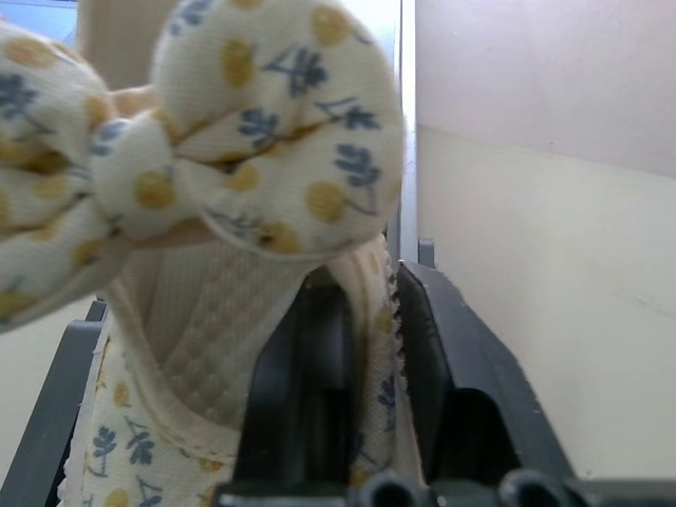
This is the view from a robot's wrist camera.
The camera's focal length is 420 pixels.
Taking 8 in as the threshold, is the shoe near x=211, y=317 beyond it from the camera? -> no
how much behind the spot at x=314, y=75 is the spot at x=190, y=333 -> I'd say 1.7 in.
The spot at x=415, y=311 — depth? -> The spot at x=415, y=311 sits about 3.0 in away.
